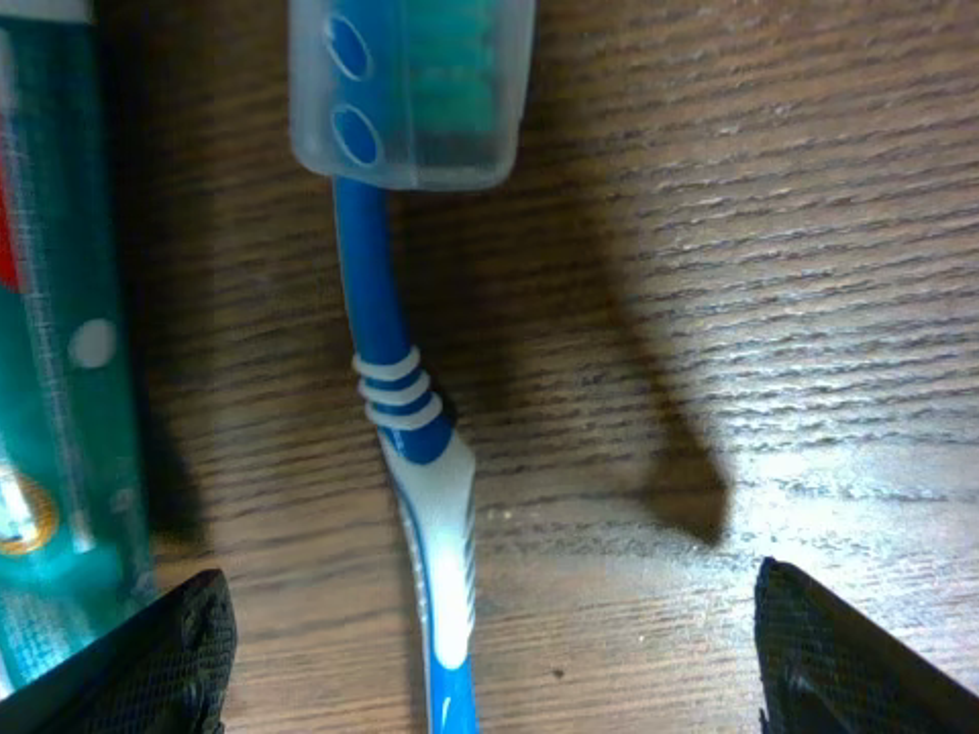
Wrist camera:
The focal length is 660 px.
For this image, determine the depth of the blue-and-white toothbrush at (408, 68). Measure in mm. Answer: 65 mm
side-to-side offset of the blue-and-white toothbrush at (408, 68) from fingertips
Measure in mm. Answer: Left by 6 mm
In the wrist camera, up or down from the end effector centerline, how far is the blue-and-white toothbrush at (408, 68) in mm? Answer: Up by 71 mm
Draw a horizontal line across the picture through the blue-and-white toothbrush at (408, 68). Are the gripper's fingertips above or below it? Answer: Below
